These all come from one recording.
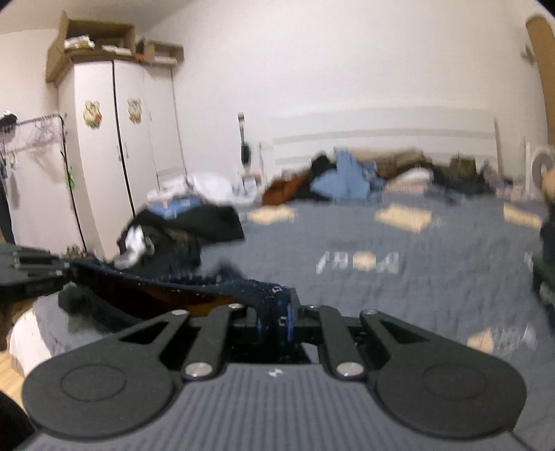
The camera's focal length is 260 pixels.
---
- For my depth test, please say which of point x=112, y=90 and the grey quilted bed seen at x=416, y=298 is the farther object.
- point x=112, y=90
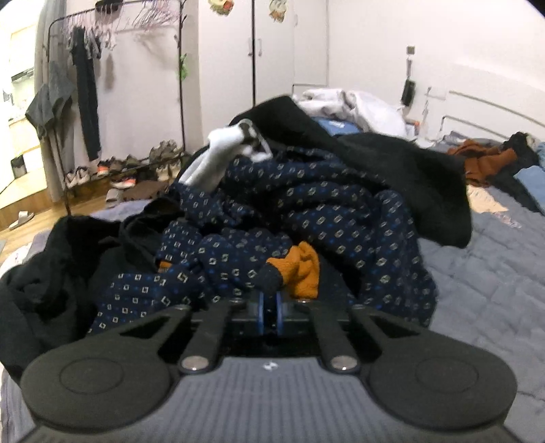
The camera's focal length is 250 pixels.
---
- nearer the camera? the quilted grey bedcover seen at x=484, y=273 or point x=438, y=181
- the quilted grey bedcover seen at x=484, y=273
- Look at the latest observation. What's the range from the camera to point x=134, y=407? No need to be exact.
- 4 cm
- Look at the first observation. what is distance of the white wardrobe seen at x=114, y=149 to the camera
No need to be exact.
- 185 cm
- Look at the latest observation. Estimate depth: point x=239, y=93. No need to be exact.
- 162 cm
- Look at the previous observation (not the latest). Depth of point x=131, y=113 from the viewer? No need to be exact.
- 195 cm
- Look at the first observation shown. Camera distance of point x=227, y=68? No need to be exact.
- 203 cm
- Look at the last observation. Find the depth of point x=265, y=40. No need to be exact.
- 149 cm
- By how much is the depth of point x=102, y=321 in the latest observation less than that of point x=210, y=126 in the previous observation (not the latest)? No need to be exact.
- 219 cm
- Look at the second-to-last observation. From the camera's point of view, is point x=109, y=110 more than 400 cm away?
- no
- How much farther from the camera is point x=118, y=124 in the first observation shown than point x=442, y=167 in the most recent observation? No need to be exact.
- 153 cm
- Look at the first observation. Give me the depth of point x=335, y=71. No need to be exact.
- 165 cm
